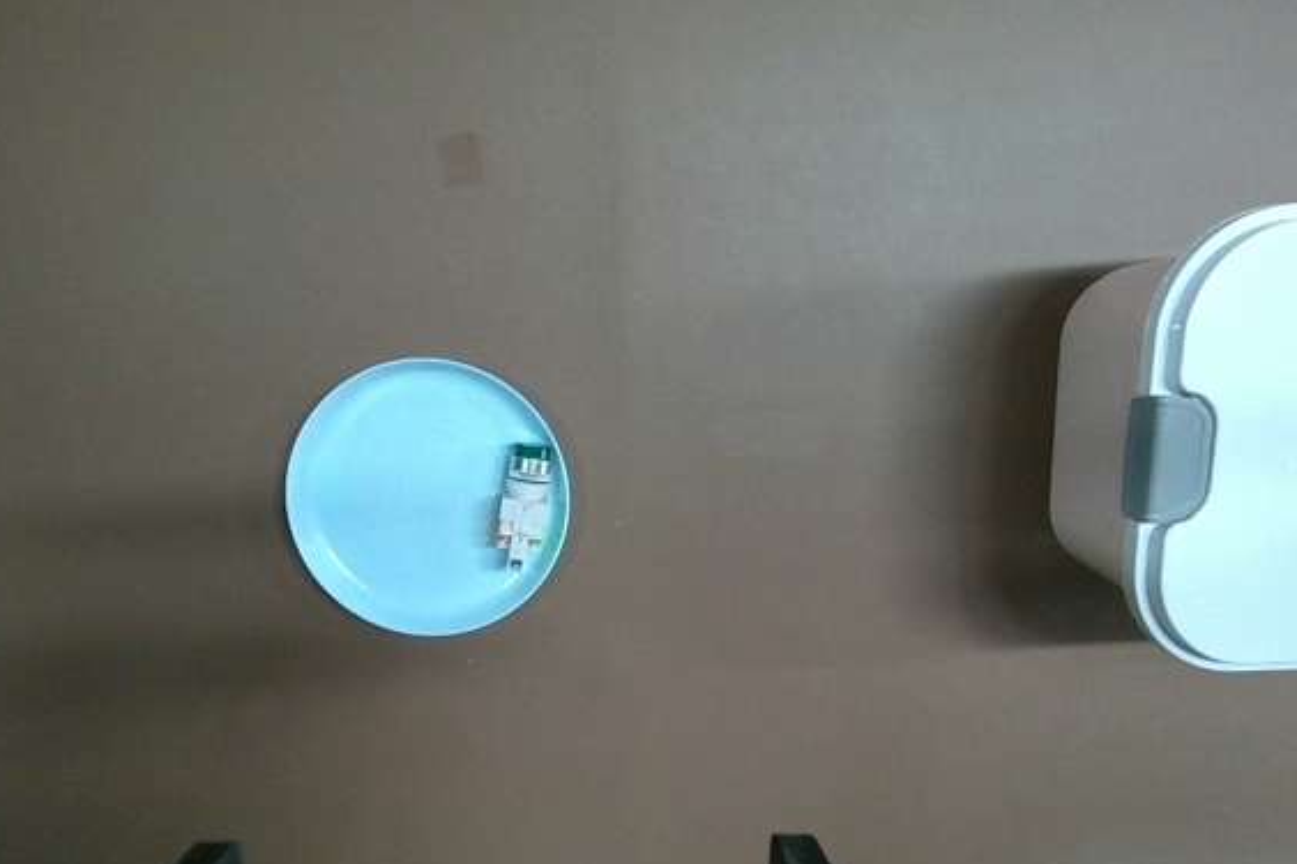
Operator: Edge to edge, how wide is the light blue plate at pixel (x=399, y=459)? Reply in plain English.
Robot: From the image, the width of the light blue plate at pixel (x=399, y=459) is estimated at 0.184 meters.
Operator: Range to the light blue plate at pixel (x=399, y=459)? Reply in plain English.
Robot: In camera coordinates, the light blue plate at pixel (x=399, y=459) has a depth of 0.591 meters.
